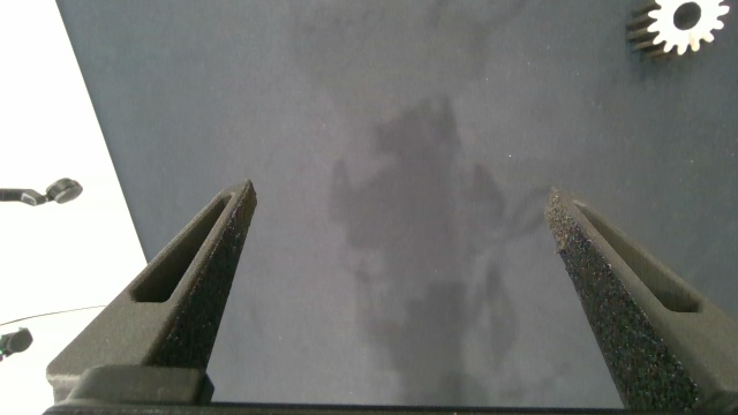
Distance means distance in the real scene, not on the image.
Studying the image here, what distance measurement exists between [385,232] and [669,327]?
237 millimetres

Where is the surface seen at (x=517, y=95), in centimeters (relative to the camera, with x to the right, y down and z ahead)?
(10.7, -8.1, 26.8)

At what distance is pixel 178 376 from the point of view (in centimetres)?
6.2

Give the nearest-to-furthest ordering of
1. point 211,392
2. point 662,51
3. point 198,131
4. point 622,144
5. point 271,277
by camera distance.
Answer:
1. point 211,392
2. point 662,51
3. point 622,144
4. point 198,131
5. point 271,277

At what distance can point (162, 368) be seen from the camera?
0.207 feet

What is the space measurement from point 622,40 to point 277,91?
0.806 feet

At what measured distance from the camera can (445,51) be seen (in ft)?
0.873

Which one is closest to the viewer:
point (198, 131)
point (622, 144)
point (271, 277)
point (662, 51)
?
point (662, 51)

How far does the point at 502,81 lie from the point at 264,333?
292mm

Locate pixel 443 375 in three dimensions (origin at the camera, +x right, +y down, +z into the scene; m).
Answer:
(0.067, 0.150, 0.332)

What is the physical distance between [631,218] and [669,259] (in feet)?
0.140

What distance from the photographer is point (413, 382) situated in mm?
338

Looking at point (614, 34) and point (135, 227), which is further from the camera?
point (135, 227)

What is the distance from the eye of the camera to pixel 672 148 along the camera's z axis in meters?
0.264

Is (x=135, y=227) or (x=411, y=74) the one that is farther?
(x=135, y=227)

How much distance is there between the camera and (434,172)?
0.947ft

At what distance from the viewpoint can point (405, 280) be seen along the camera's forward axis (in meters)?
0.315

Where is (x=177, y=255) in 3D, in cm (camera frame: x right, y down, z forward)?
(-4.6, 1.2, 9.0)

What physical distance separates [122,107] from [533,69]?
321mm

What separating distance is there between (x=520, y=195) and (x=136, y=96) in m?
0.314

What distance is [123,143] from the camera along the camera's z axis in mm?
311

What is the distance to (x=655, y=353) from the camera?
0.073 metres

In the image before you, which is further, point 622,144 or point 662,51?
point 622,144
